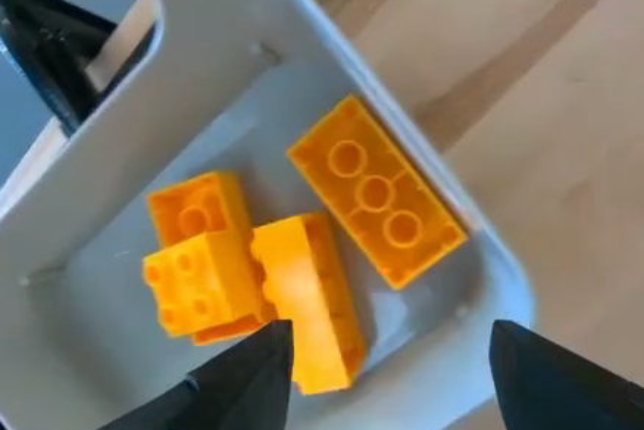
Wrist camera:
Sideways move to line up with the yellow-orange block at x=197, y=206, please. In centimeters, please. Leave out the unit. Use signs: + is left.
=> 7
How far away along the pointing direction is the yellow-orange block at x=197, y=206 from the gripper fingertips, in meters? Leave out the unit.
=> 0.09
